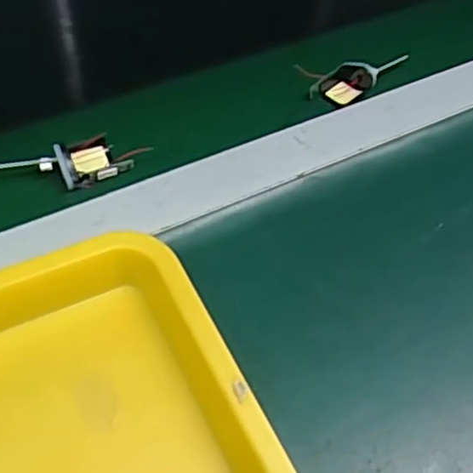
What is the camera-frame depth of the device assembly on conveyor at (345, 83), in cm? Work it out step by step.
Opposite edges: (294, 67), (409, 56)
True span parallel to the image plane ~ 10.0 cm
Apparent span = sqrt((409 - 294)**2 + (67 - 56)**2) = 116 px
Focal length ~ 630 px
Distance = focal length * true span / apparent span = 630 * 10.0 / 116 = 54.3 cm
